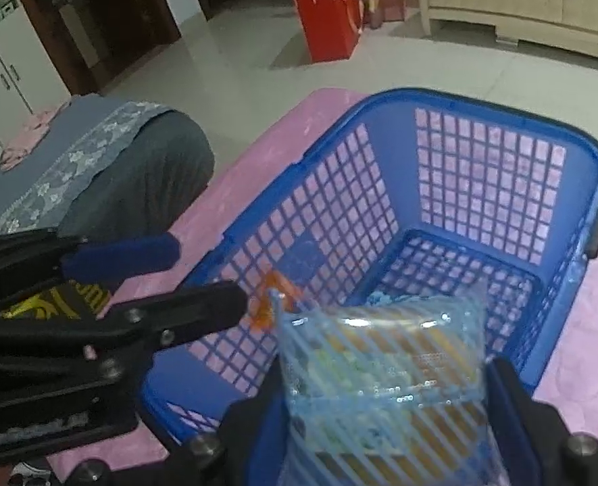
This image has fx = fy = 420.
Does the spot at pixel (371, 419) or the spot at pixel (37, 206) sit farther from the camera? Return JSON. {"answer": "spot at pixel (37, 206)"}
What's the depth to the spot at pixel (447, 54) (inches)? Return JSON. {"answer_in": 54.0}
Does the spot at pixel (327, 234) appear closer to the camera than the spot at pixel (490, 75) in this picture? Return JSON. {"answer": true}
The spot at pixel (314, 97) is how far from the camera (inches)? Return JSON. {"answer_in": 21.8}
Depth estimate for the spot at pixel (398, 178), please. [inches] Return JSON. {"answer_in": 12.4}
